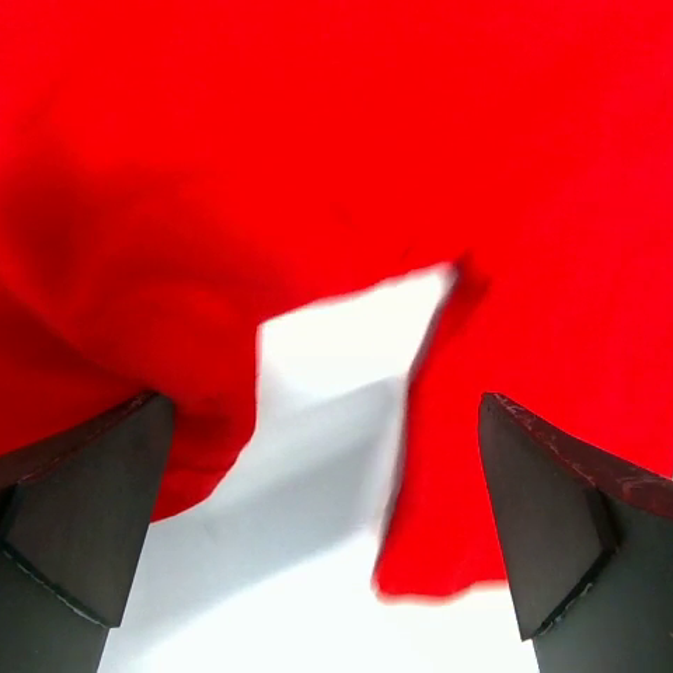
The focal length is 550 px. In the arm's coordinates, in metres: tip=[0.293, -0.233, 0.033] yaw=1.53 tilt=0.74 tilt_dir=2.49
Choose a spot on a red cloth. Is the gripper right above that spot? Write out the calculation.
Red cloth: pixel (142, 175)
Going straight down, the gripper lands at: (291, 377)
Error right in the image ≈ -0.037 m
Error up in the image ≈ 0.059 m
Image right, in the arm's axes = (cos(yaw), sin(yaw)) = (cos(1.53), sin(1.53)) = (0.041, 0.999)
Image up, in the arm's axes = (-sin(yaw), cos(yaw)) = (-0.999, 0.041)
Move = error right × image right + error up × image up = -0.037 × (0.041, 0.999) + 0.059 × (-0.999, 0.041) = (-0.060, -0.035) m
New position = tip + move = (0.293, -0.233) + (-0.060, -0.035) = (0.233, -0.268) m
Distance to move = √((-0.060)² + (-0.035)²) = 0.069 m
Lined up (within 0.02 m)? 0.069 ≥ 0.02, so no
